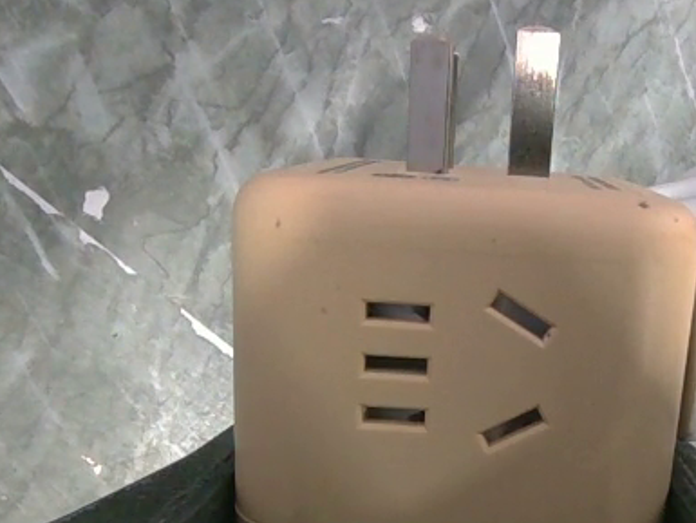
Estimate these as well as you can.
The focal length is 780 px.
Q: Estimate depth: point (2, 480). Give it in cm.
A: about 23.0 centimetres
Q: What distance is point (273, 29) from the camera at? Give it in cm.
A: about 24.0 centimetres
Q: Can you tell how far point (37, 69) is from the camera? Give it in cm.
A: about 22.0 centimetres
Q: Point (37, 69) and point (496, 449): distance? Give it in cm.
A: about 17.5 centimetres
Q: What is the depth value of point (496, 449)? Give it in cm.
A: about 9.0 centimetres
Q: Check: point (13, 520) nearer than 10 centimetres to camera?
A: no
